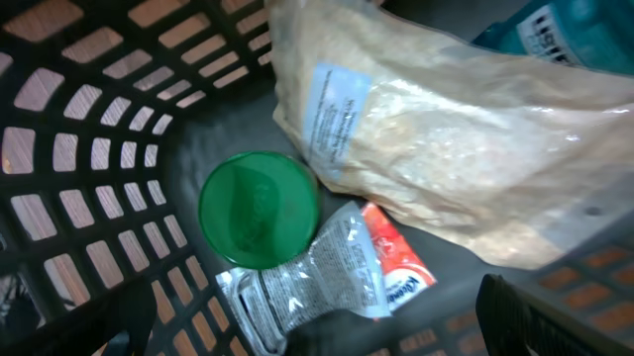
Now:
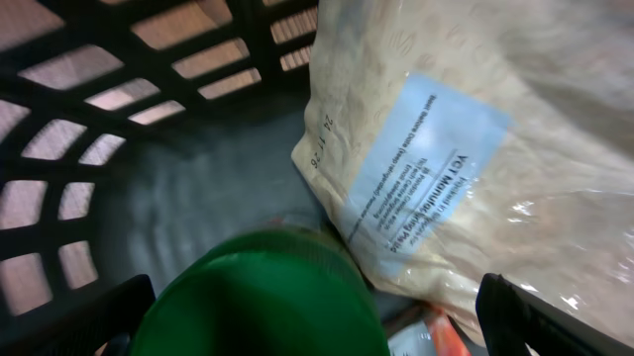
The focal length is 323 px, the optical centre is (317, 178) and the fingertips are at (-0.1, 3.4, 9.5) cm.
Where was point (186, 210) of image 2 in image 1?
[213, 160]
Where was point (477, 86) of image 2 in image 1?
[350, 63]
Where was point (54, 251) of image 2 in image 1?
[144, 183]
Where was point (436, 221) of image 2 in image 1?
[347, 138]
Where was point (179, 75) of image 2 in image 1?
[202, 76]
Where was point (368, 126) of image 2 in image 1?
[303, 91]
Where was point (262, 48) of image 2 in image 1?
[245, 54]
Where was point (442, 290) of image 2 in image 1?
[367, 185]
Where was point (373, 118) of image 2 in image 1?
[304, 87]
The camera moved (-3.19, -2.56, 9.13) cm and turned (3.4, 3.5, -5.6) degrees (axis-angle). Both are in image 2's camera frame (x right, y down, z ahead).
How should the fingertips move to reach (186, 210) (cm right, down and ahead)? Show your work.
In image 1: (213, 160)
Lens distortion: small
Without the rotation = (213, 160) rotated by (-3.4, -3.5, 5.6) degrees = (192, 168)
Shift in y = 168 - 210 = -42 px
Pixels from centre = 168 - 178 = -10 px
Depth = (focal length * move down - pixels from centre * move ahead) / shift = (323 * (-2.56) - (-10) * 9.13) / (-42) = (-826.88 - (-91.3)) / (-42) = -735.58 / (-42) = 17.5 cm
Right of the camera = (x - centre x) * depth / focal length = (186 - 317) * 17.5 / 323 = -7.1 cm
Down from the camera = (y - centre y) * depth / focal length = (210 - 178) * 17.5 / 323 = 1.7 cm
Offset = (right, down, depth) - fingertips = (-7.1, 1.7, 17.5) - (-0.1, 3.4, 9.5) = (-7.0, -1.7, 8.0) cm
Between the fingers? no
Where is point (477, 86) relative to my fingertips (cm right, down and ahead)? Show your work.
In image 1: (350, 63)
Lens distortion: small
Without the rotation = (350, 63) rotated by (-3.4, -3.5, 5.6) degrees = (340, 87)
Shift in x = 340 - 477 = -137 px
Pixels from centre = 340 - 317 = 23 px
Depth = (focal length * move right - pixels from centre * move ahead) / shift = (323 * (-3.19) - 23 * 9.13) / (-137) = (-1030.37 - 209.99) / (-137) = -1240.36 / (-137) = 9.1 cm
Right of the camera = (x - centre x) * depth / focal length = (477 - 317) * 9.1 / 323 = 4.5 cm
Down from the camera = (y - centre y) * depth / focal length = (86 - 178) * 9.1 / 323 = -2.6 cm
Offset = (right, down, depth) - fingertips = (4.5, -2.6, 9.1) - (-0.1, 3.4, 9.5) = (4.6, -6.0, -0.4) cm
Between the fingers? no
